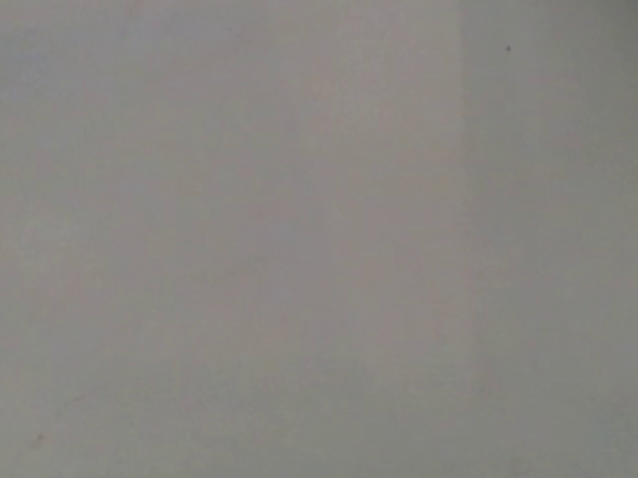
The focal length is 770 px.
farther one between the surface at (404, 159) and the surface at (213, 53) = the surface at (213, 53)
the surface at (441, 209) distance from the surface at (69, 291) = 0.099 m
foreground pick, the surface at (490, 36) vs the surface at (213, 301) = the surface at (213, 301)
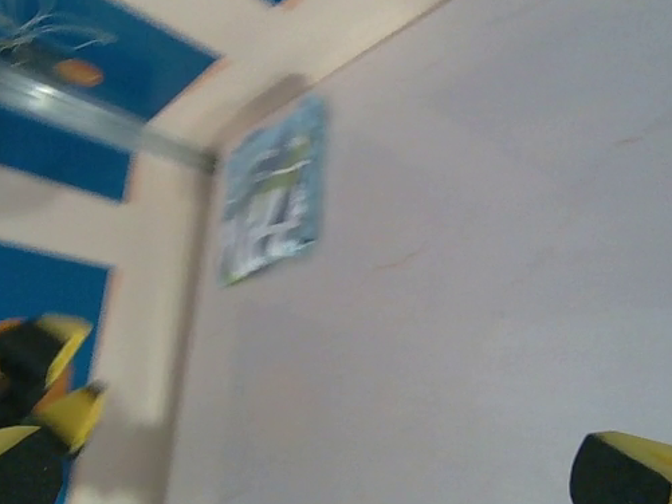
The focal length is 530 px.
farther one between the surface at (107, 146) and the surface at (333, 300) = the surface at (107, 146)
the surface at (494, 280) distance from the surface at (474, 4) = 0.297 m
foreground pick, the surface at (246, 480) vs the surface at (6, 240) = the surface at (246, 480)
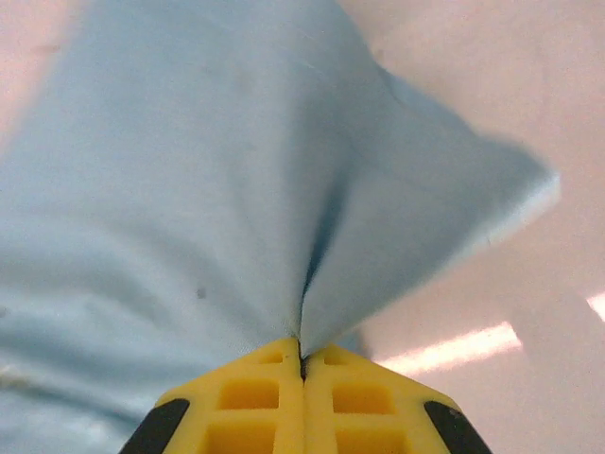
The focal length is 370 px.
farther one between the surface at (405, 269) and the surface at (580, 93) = the surface at (405, 269)
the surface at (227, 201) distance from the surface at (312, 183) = 0.037 m
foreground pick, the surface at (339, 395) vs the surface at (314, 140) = the surface at (339, 395)
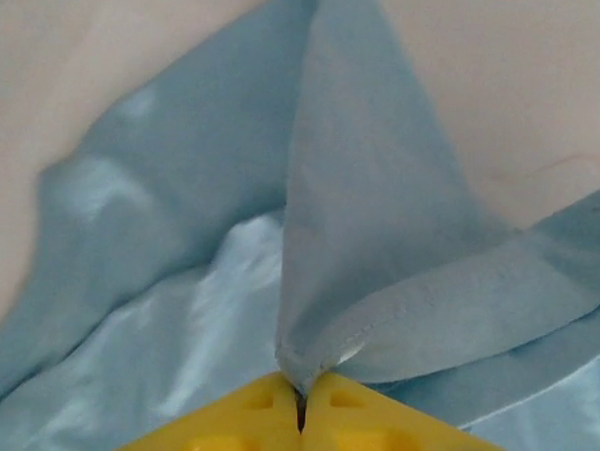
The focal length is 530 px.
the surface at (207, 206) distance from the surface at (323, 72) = 0.082 m
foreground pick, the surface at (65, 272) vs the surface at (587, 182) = the surface at (65, 272)
